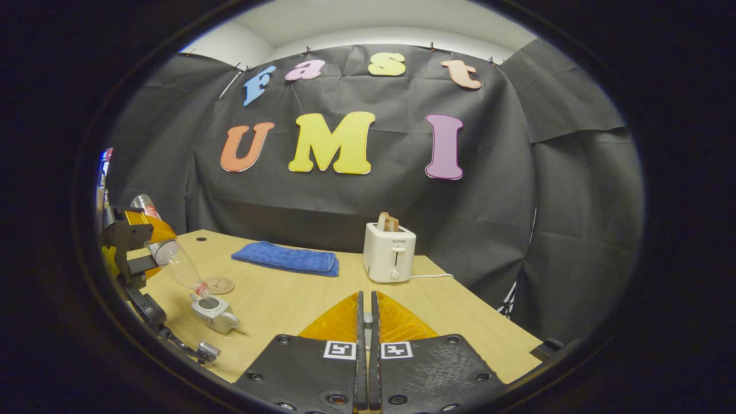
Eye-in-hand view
### For this image, determine the depth of the point at [321, 169]. Measure in cm.
Depth: 68.6 cm.

### Distance of the point at [434, 120] from camera < 100 cm? True or false?
True.

### Tell me the distance between the point at [258, 102] and the point at [434, 120]. Measure in cm.
That's roughly 87.6 cm.

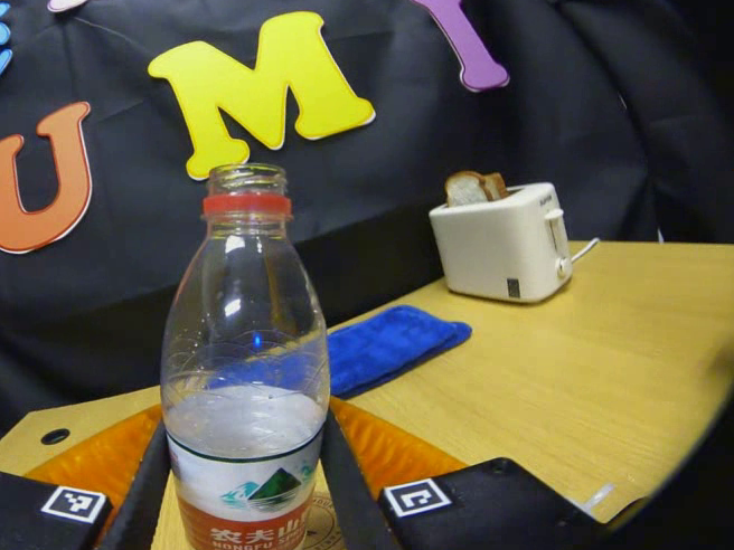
### For this image, determine the depth of the point at [217, 463]. Measure in cm.
Depth: 8.5 cm.

### Distance of the point at [430, 377] from camera < 52 cm? True or false?
True.

### Tell me the distance between the point at [471, 95] and the point at [363, 505]. Measure in cm.
That's roughly 70.6 cm.

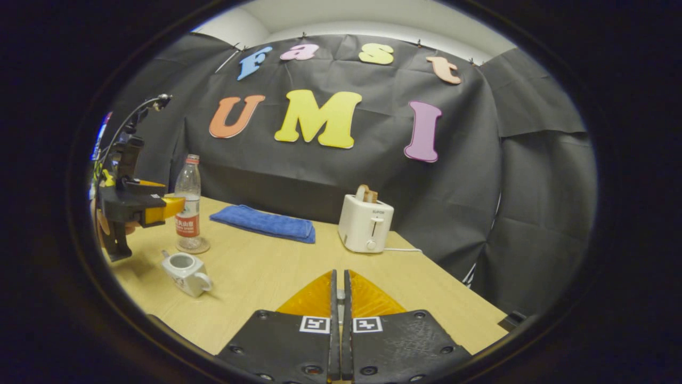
### For this image, determine the depth of the point at [312, 268]. Measure in cm.
Depth: 34.7 cm.

### Distance of the point at [470, 277] from camera < 150 cm? True or false?
True.

### Tell me the distance between the point at [477, 244] and the point at [301, 185]. Measure in cm.
That's roughly 87.9 cm.

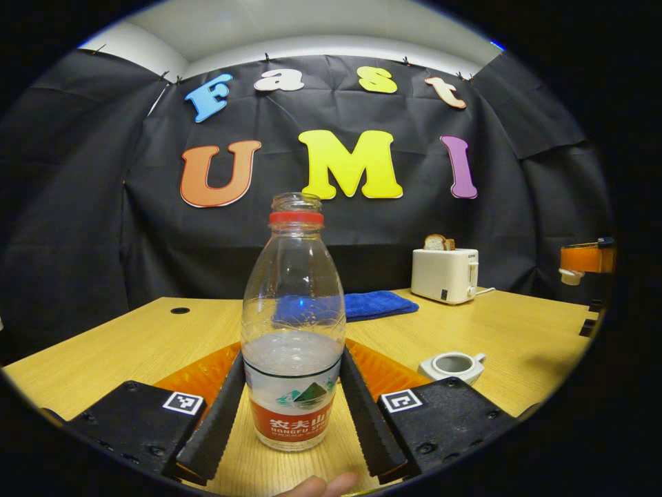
### For this image, determine the depth of the point at [229, 249]. Measure in cm.
Depth: 60.7 cm.

### Distance of the point at [122, 321] from camera < 16 cm? True or false?
False.

### Tell me the distance between the point at [480, 266] and the point at [294, 393]. Measure in cm.
That's roughly 89.8 cm.

